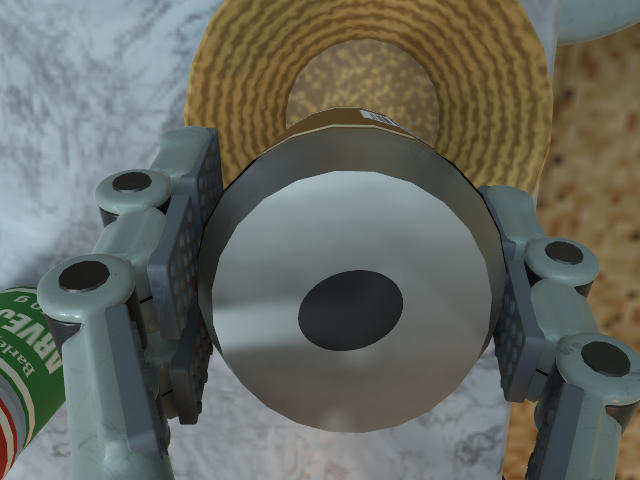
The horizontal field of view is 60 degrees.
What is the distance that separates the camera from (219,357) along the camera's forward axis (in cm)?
34.6

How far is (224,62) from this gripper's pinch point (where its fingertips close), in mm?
135

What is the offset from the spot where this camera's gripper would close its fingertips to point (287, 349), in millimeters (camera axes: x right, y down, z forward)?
(-14, 26, -36)

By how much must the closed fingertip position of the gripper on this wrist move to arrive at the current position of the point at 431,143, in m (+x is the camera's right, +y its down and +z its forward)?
(0.052, -0.047, 0.152)

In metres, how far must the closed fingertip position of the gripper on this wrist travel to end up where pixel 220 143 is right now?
0.133

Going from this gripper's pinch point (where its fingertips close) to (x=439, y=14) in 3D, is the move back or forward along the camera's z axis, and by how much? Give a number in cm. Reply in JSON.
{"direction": "forward", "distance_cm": 10.7}

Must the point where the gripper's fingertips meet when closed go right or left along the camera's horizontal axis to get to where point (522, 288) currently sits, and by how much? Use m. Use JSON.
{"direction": "right", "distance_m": 0.033}

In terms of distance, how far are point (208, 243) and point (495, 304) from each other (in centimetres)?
5.8

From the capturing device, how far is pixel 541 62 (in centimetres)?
23.1

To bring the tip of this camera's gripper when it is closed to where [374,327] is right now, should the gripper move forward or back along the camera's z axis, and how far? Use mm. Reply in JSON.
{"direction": "back", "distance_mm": 38}

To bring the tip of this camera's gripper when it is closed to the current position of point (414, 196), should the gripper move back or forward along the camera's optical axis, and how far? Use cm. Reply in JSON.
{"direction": "back", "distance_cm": 4.5}

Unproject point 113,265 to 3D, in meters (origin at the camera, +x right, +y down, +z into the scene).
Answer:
(-0.034, 0.004, 0.093)

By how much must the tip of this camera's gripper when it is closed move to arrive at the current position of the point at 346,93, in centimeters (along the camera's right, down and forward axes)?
(0.6, -7.2, 14.6)

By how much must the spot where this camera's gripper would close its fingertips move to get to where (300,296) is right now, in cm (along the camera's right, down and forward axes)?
(-1.1, 1.5, -3.9)

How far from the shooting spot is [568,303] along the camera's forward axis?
4.30 inches

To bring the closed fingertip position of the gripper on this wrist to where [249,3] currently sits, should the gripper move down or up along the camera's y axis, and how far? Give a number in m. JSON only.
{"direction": "up", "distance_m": 0.095}

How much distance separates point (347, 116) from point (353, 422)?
0.255 ft

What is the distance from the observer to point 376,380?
111 mm

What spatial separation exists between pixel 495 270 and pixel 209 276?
5.6cm

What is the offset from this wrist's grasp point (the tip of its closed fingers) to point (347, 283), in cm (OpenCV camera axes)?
(-0.2, 1.3, -4.0)
